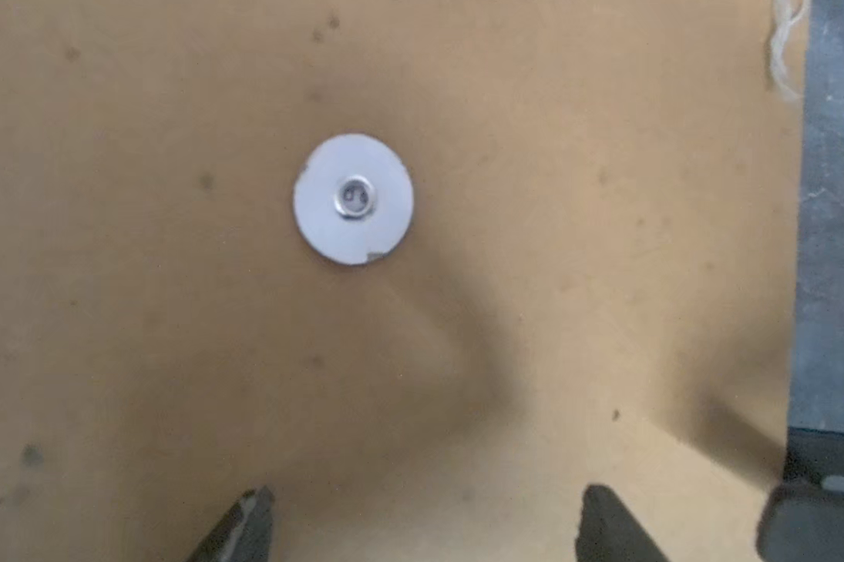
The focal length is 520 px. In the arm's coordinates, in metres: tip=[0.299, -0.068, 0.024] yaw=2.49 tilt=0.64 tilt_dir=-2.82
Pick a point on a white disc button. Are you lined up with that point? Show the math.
White disc button: pixel (353, 200)
Spot straight below the gripper: (404, 502)
Gap right in the image ≈ -0.011 m
Gap up in the image ≈ 0.056 m
Image right, in the arm's axes = (cos(yaw), sin(yaw)) = (cos(2.49), sin(2.49)) = (-0.795, 0.606)
Image up, in the arm's axes = (-sin(yaw), cos(yaw)) = (-0.606, -0.795)
Move = gap right × image right + gap up × image up = -0.011 × (-0.795, 0.606) + 0.056 × (-0.606, -0.795) = (-0.025, -0.051) m
Target = tip + move = (0.299, -0.068) + (-0.025, -0.051) = (0.274, -0.119) m
Length of the move = √((-0.025)² + (-0.051)²) = 0.057 m
Lined up (within 0.02 m)? 0.057 ≥ 0.02, so no
